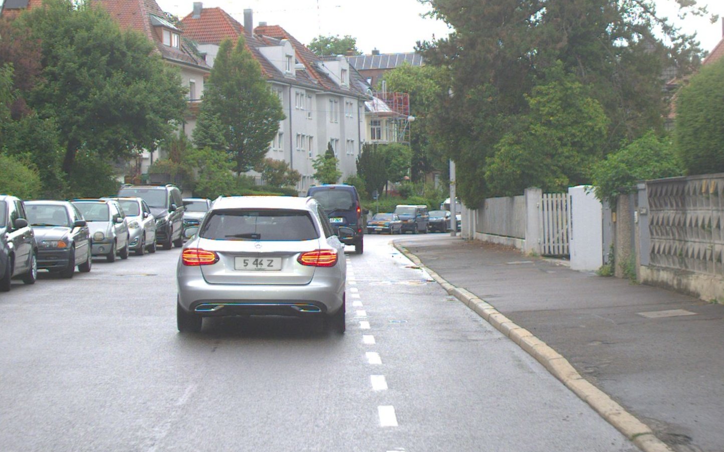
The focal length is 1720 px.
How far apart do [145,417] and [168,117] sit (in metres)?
53.0

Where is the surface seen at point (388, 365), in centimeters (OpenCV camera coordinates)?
(24, 121, 1506)

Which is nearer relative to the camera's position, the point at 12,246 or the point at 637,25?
the point at 12,246

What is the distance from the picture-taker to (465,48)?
43.4 meters

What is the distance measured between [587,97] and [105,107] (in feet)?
83.4

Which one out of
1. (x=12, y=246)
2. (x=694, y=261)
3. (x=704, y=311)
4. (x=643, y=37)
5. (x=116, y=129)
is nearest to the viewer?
(x=704, y=311)

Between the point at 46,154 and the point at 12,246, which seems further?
the point at 46,154

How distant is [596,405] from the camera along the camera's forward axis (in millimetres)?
12415

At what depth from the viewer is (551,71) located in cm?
5047

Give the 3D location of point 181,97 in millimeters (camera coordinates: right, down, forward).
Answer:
(-6940, -4884, 65810)

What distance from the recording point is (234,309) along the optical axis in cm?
1681

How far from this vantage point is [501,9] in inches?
1711

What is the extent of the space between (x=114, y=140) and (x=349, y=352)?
4782 cm

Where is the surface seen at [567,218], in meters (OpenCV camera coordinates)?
(4.55, -0.17, 38.22)

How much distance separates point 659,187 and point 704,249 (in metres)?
2.79

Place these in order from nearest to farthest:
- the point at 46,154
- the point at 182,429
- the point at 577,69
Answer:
the point at 182,429 → the point at 577,69 → the point at 46,154

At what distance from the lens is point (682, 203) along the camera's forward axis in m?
22.3

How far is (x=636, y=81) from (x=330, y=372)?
35628 millimetres

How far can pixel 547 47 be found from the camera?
42109 millimetres

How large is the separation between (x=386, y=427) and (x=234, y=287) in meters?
5.79

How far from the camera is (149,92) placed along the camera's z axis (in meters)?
63.3

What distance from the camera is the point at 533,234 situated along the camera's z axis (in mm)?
41113

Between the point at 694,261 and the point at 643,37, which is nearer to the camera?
the point at 694,261
